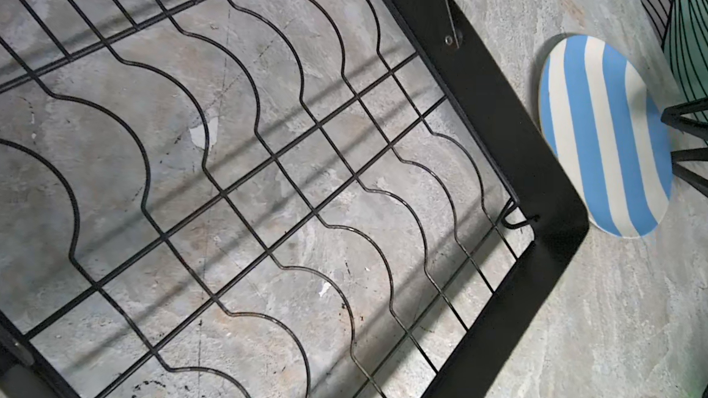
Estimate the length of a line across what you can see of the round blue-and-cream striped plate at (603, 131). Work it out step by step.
Actual size ≈ 20.7 cm
Edges: (557, 44), (658, 223)
Size in the image = √((658 - 557)² + (223 - 44)²) = 206 px
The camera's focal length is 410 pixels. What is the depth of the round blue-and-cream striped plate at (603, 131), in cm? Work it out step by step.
Depth = focal length · actual size / size in the image = 410 · 20.7 / 206 = 41.2 cm
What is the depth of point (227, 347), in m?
0.220
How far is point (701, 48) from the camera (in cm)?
54.5
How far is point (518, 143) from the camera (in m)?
0.291
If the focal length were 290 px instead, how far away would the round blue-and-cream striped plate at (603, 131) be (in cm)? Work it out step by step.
Depth = focal length · actual size / size in the image = 290 · 20.7 / 206 = 29.1 cm
